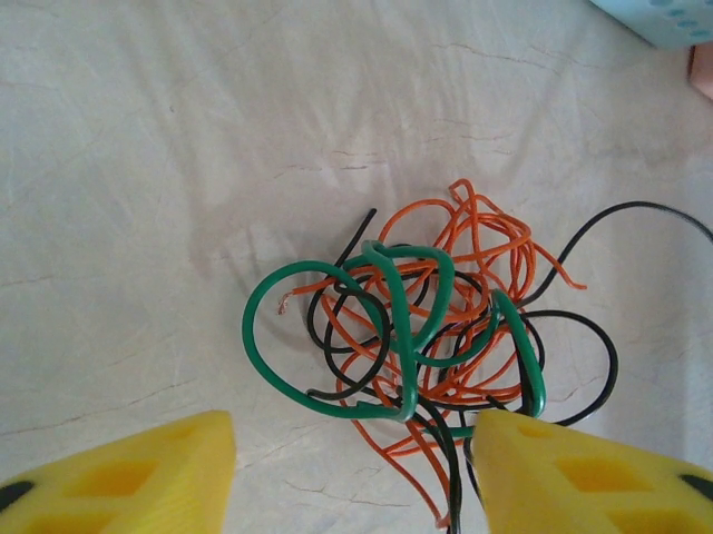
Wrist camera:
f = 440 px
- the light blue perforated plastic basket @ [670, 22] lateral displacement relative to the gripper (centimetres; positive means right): +14.8
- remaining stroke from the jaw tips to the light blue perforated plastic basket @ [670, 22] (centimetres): 16.3
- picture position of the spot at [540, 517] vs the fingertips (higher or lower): lower
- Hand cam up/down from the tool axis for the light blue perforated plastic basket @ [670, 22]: up
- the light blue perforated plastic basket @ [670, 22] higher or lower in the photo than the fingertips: higher
